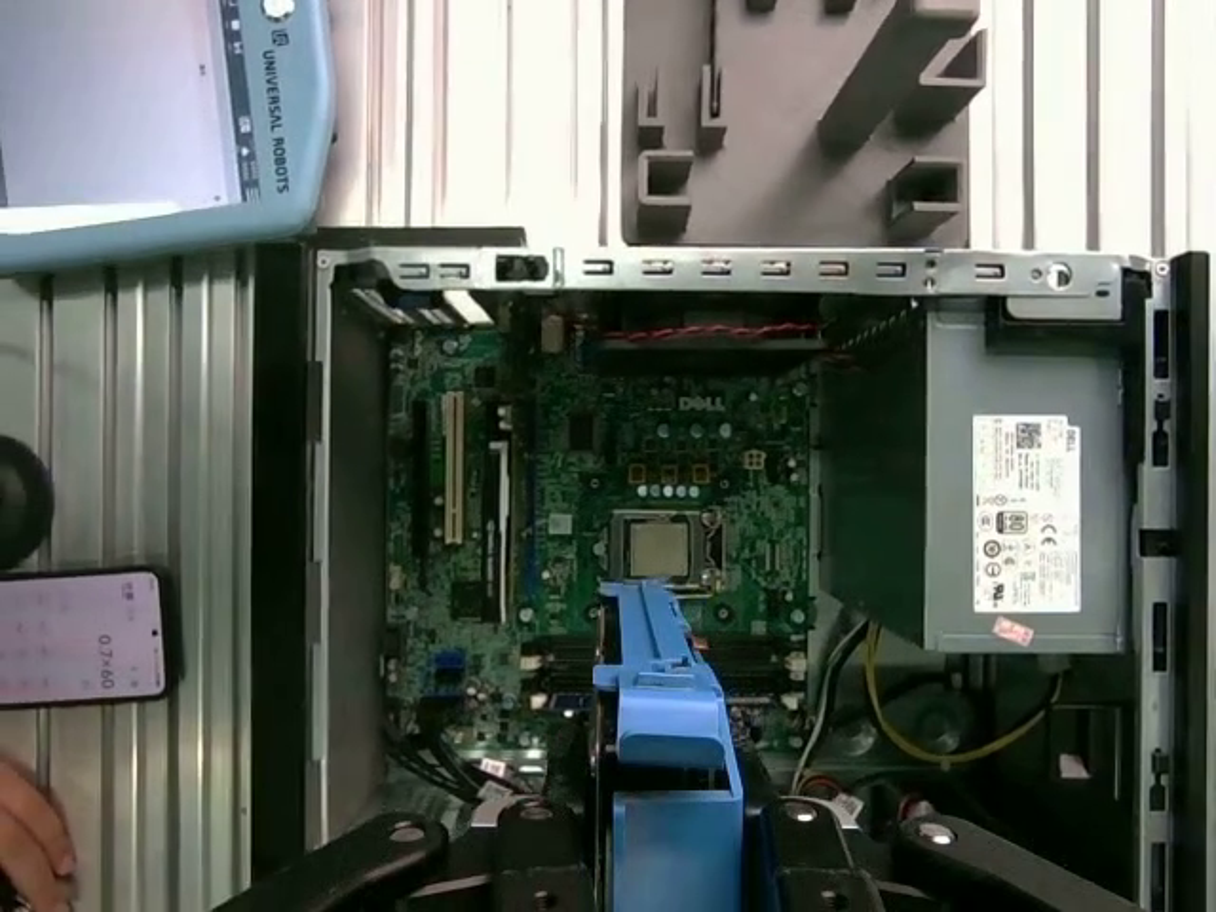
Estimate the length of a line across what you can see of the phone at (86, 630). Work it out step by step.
True span ≈ 7.6 cm
Opposite edges: (83, 572), (91, 701)
Span in the image = √((91 − 83)² + (701 − 572)²) = 129 px
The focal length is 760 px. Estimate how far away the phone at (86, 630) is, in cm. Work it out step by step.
Depth = focal length × true span / span in the image = 760 × 7.6 / 129 = 44.8 cm
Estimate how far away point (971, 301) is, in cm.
29.3
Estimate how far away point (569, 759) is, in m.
0.14
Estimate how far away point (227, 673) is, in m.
0.45
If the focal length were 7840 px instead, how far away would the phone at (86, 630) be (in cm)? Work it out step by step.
Depth = focal length × true span / span in the image = 7840 × 7.6 / 129 = 461.9 cm
